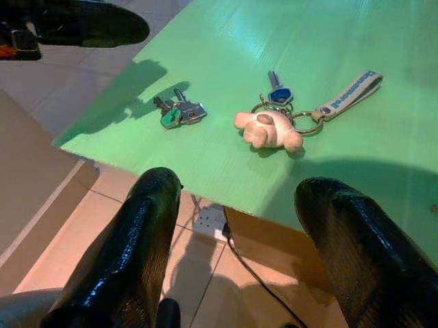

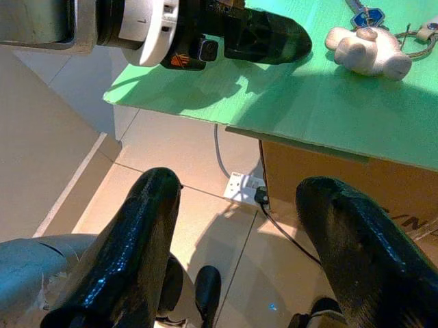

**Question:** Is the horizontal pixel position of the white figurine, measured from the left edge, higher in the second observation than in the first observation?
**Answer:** yes

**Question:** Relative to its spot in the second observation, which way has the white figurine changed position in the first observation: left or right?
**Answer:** left

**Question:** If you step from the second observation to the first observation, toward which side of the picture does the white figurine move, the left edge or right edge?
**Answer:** left edge

